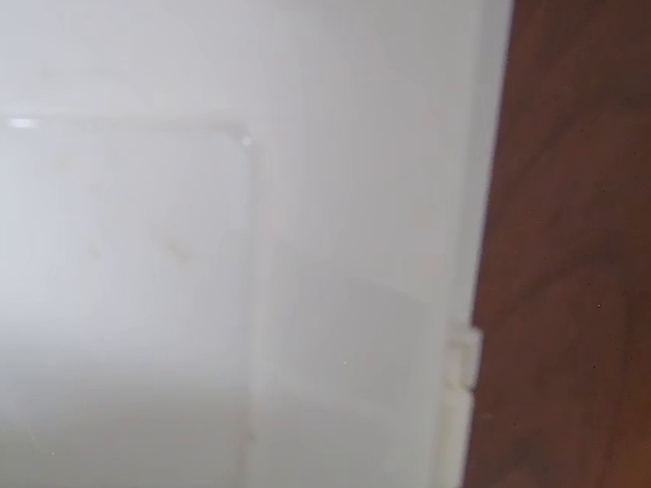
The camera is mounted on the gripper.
3D distance between the spot at pixel (14, 68) and the spot at pixel (636, 187): 10.2 centimeters
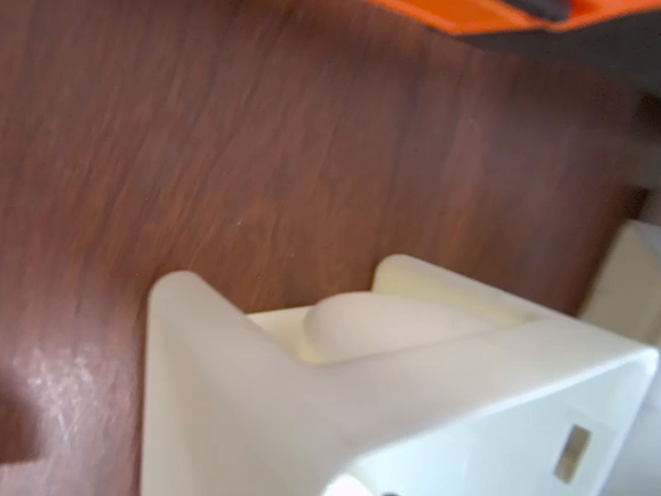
3D distance between the spot at pixel (634, 197) and the spot at pixel (491, 100): 12.7 centimeters
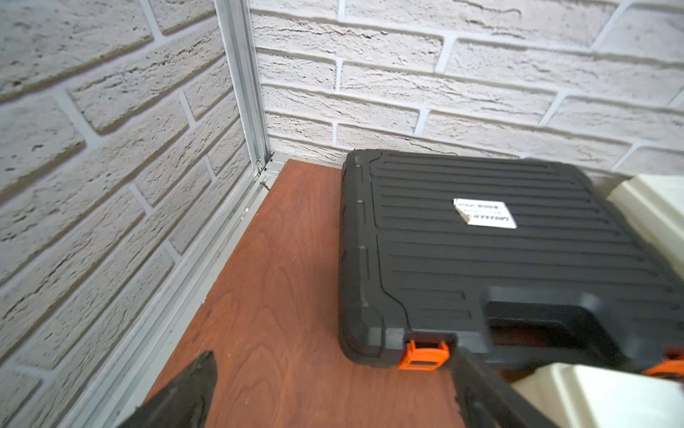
3D distance between the spot at pixel (363, 220) and the spot at pixel (107, 270): 28.0 centimeters
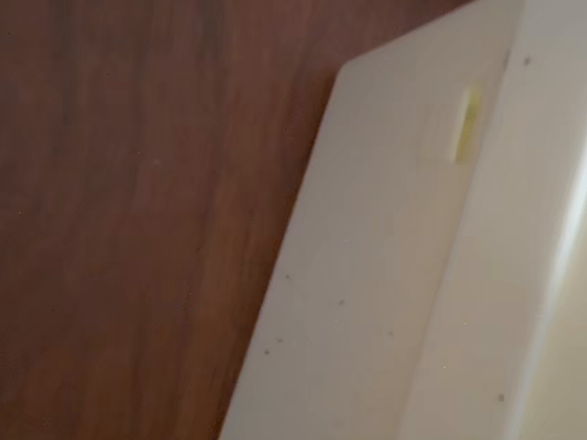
3D distance between the spot at pixel (198, 410) and the spot at pixel (193, 215): 4.4 centimeters
